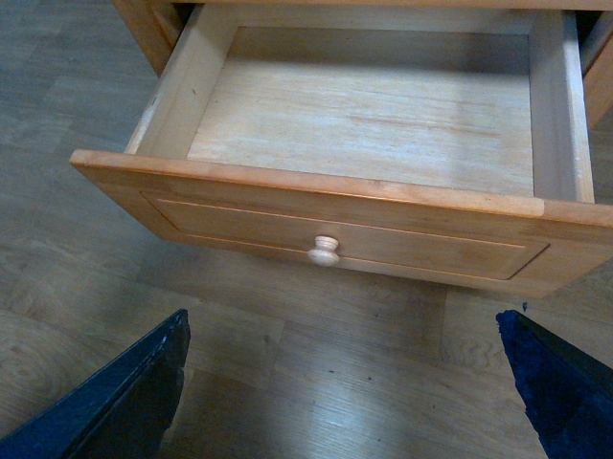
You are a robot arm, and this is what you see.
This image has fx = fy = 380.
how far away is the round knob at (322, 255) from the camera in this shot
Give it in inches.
I'd say 11.2 inches.
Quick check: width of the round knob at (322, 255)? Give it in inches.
Looks like 0.8 inches.
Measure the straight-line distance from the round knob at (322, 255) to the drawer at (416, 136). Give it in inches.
I get 6.6 inches.
